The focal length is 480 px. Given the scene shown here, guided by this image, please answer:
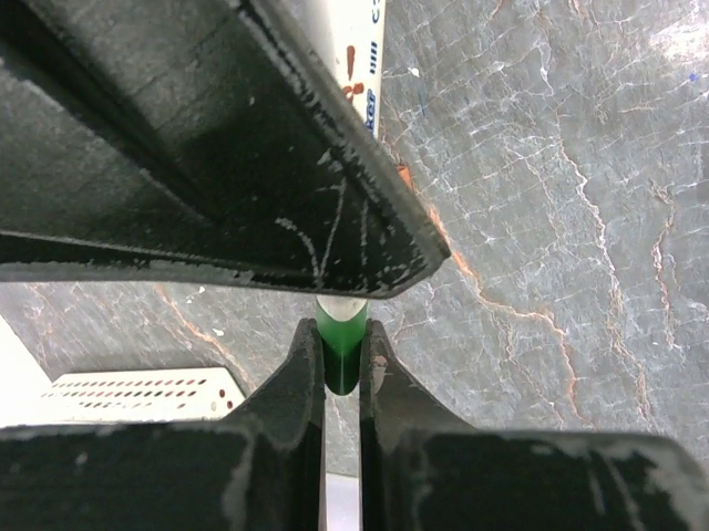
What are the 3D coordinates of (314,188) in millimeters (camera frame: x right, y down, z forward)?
(-6, -11, 68)

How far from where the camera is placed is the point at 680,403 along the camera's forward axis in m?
0.312

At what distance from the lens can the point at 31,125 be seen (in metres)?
0.056

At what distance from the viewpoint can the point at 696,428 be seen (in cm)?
31.8

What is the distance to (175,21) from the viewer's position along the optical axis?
0.053 metres

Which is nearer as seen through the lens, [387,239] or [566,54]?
[387,239]

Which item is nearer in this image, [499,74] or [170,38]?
[170,38]

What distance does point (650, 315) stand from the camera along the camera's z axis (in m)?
0.286

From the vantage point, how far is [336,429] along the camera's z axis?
0.274 ft

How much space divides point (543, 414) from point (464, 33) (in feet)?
0.888

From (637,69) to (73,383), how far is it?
59.5 cm

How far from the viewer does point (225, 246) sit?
0.071 meters

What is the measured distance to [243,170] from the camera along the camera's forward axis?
0.212ft

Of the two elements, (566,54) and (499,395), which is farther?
(499,395)

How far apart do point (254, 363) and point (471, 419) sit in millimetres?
198

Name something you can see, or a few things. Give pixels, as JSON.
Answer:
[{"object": "white-barrelled pen", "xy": [353, 55]}]

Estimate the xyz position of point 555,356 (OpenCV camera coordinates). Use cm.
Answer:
(13.7, 6.2, 32.5)

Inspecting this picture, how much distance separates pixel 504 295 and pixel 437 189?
85mm
